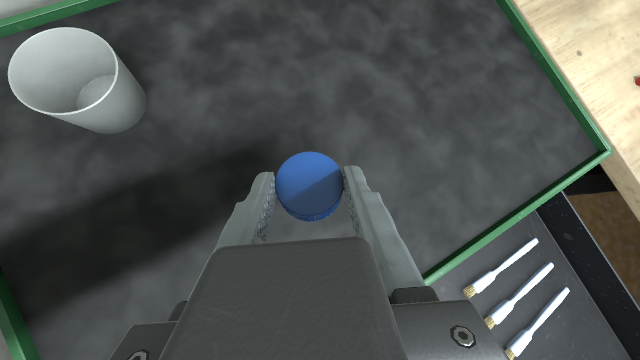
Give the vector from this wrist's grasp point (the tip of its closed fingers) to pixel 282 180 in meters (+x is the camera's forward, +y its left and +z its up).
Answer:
(-0.005, 0.017, 0.000)

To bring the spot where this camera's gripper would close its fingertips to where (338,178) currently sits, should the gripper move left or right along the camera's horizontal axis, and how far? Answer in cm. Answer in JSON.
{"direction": "right", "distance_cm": 1.9}

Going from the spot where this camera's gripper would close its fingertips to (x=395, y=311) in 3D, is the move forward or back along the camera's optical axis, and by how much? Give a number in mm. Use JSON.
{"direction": "back", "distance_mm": 110}

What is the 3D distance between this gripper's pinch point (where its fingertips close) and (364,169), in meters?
0.145

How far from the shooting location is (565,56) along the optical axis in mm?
455

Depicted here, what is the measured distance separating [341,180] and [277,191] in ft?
0.135

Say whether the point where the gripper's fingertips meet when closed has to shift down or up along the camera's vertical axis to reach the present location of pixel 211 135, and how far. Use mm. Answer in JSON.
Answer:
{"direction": "up", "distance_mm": 49}

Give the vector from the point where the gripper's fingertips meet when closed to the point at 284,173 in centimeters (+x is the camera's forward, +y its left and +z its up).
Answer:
(-0.3, 1.6, 0.4)

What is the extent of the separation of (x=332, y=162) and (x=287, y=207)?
1.63 inches

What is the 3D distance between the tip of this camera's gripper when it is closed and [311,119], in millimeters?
151

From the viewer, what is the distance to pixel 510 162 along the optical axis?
330 mm

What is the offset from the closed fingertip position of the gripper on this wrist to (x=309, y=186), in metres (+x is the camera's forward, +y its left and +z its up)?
(-0.006, 0.000, -0.004)

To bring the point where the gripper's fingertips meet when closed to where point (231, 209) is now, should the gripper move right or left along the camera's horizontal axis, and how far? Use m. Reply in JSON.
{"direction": "left", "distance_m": 0.087}

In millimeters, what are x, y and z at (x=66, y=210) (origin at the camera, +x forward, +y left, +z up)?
(249, 247, -30)

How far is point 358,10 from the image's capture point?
338mm

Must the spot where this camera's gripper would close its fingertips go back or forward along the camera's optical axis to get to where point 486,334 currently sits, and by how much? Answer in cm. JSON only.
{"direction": "back", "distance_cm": 11.6}

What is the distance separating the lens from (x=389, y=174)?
0.995 feet

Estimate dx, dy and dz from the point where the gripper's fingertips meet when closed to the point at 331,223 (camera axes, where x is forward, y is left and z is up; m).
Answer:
(0.115, -0.020, -0.048)

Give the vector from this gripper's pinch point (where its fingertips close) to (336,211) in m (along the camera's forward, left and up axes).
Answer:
(0.118, -0.025, -0.035)

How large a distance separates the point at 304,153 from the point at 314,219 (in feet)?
0.144
